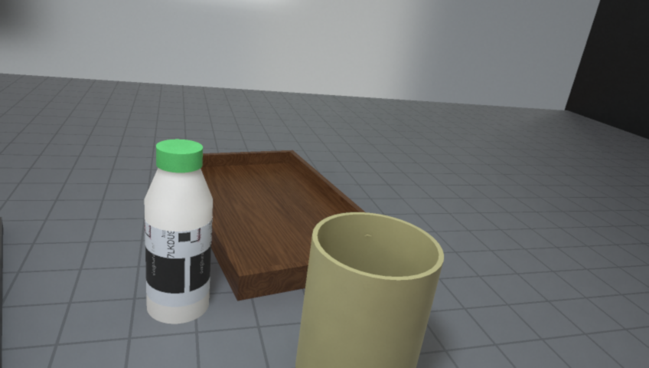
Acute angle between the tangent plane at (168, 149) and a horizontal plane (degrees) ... 2°
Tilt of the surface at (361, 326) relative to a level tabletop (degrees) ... 90°
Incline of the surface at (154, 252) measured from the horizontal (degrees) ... 90°
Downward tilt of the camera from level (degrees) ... 22°
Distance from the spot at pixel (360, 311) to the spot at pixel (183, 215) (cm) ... 13.4 cm
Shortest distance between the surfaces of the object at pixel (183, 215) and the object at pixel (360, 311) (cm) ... 8.0 cm
